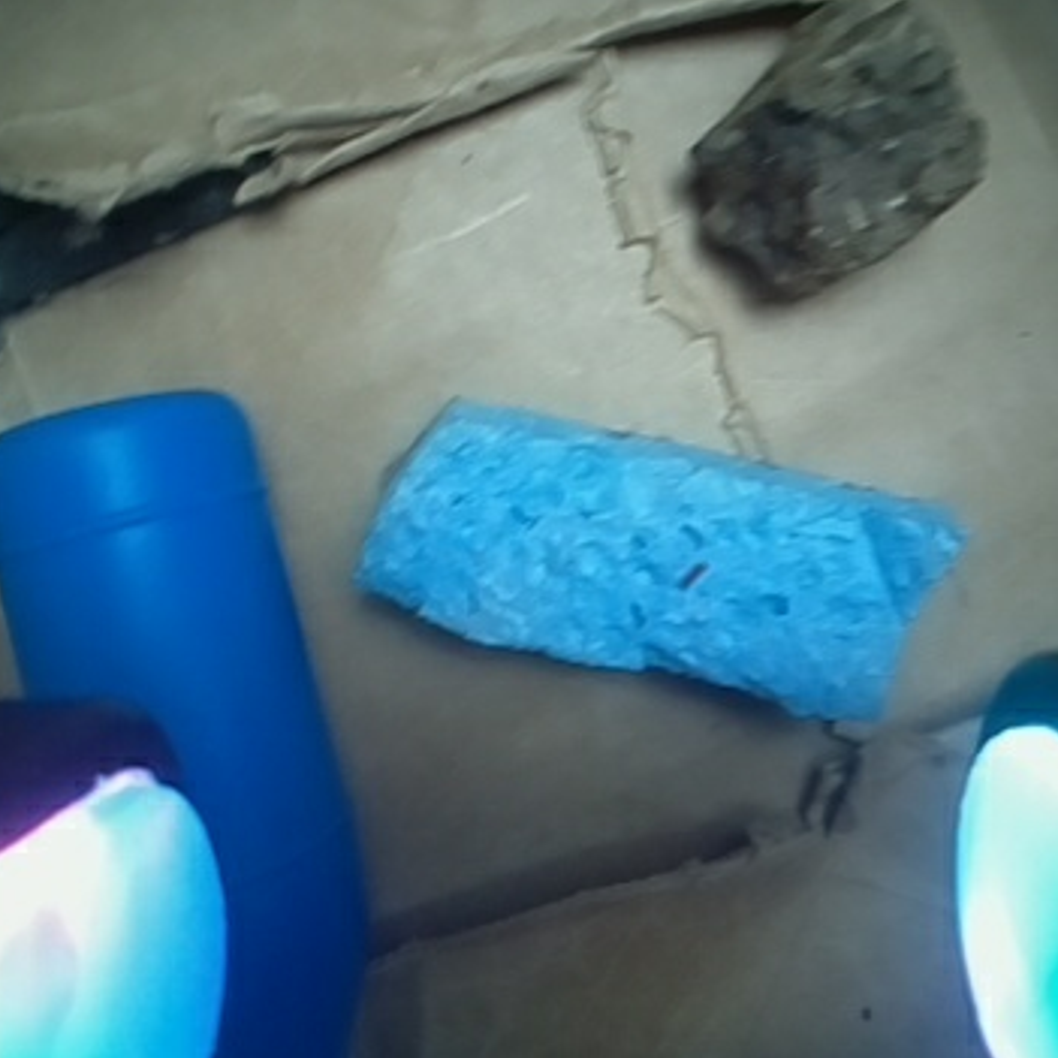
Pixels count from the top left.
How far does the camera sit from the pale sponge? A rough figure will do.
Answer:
Maybe 119 mm.
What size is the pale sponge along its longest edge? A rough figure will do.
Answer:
About 66 mm, I think.
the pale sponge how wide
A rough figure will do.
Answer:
Maybe 28 mm.
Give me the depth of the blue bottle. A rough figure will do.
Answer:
That's 111 mm.
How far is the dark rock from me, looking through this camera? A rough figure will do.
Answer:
Close to 122 mm.
